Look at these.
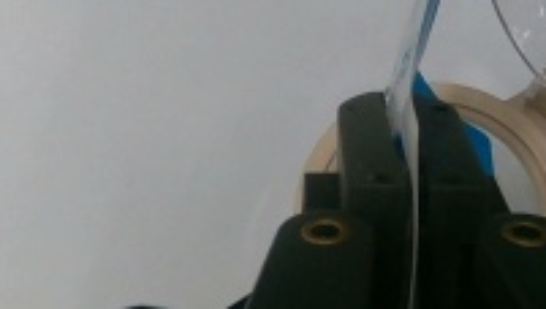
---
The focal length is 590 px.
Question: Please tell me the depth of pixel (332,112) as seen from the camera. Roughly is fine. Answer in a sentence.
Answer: The camera depth at pixel (332,112) is 11 inches.

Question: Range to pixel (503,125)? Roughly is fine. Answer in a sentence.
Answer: Relative to the camera, pixel (503,125) sits at a depth of 6 inches.

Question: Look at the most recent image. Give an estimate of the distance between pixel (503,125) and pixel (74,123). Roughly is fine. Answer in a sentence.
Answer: The straight-line distance between pixel (503,125) and pixel (74,123) is 8 inches.

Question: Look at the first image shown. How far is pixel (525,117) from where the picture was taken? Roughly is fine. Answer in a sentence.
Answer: From where the picture was taken, pixel (525,117) is about 6 inches away.

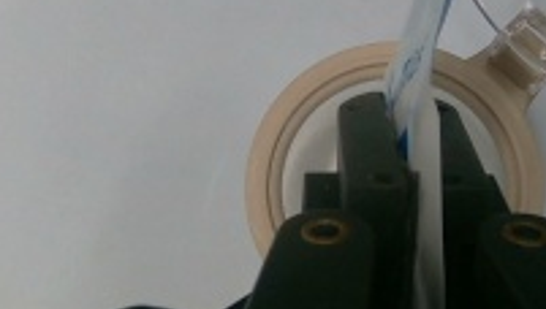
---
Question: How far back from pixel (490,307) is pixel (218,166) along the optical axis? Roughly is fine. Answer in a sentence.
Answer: The depth of pixel (218,166) minus the depth of pixel (490,307) comes out to 7 inches.

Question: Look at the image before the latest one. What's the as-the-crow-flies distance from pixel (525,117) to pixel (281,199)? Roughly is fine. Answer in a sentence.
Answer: The segment joining pixel (525,117) and pixel (281,199) has a length of 5 inches.

